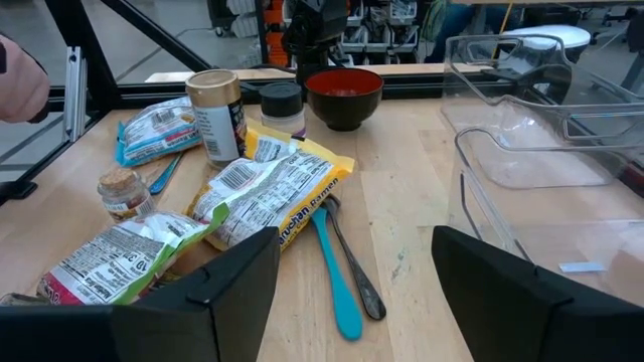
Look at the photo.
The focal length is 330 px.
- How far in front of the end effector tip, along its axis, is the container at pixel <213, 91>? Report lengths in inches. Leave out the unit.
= 10.6
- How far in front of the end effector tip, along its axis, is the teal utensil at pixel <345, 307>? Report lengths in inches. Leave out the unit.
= 4.3
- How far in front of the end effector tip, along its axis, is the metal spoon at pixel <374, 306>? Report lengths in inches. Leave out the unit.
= 4.3
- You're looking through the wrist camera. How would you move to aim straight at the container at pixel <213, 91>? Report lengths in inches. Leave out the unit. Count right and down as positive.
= -5.2, -1.0
